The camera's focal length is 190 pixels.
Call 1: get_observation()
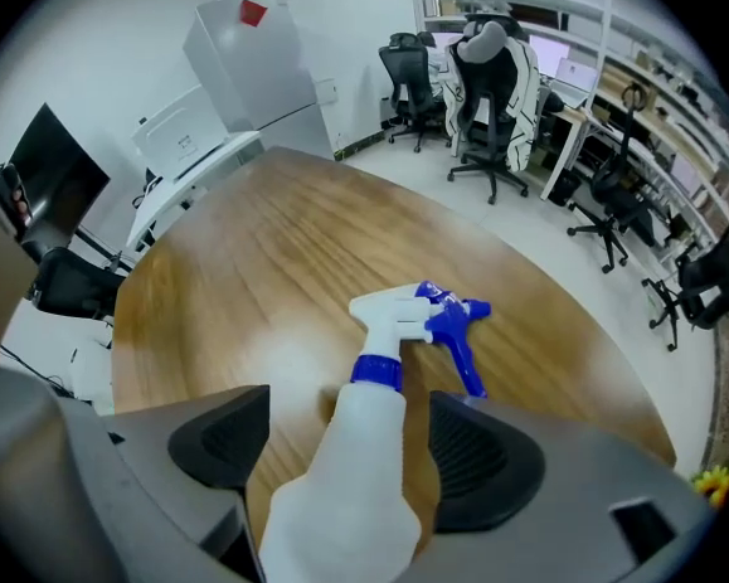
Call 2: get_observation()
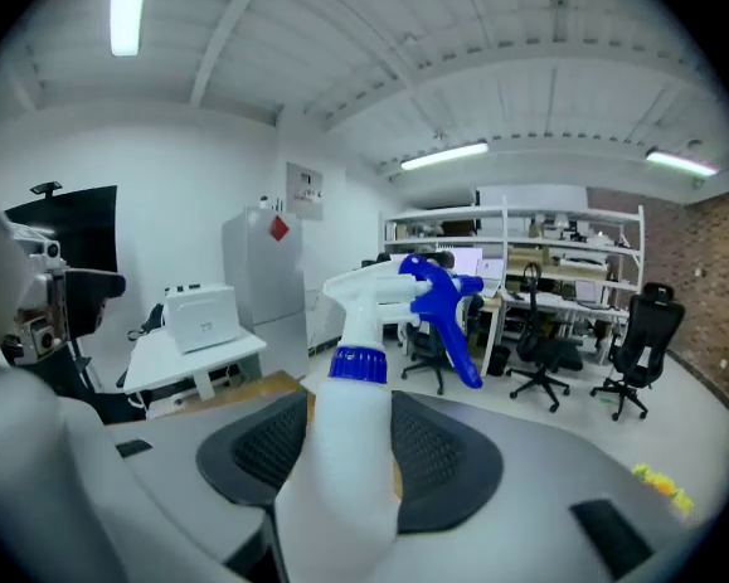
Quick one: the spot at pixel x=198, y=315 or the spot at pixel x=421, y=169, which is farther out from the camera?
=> The spot at pixel x=421, y=169
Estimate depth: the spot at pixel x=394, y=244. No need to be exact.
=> 336 cm
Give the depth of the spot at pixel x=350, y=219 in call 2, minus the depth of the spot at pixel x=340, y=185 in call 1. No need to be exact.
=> 237 cm
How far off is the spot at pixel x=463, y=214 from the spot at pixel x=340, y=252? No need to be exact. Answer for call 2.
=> 193 cm
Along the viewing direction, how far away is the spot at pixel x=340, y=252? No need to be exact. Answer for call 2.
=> 239 cm
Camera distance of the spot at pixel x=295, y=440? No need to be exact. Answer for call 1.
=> 12 cm
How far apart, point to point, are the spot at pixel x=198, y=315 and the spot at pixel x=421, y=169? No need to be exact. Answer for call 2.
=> 378 cm
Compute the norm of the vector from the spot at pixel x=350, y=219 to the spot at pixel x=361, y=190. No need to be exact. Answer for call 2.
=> 57 cm
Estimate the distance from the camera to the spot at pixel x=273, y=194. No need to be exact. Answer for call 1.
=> 28 cm
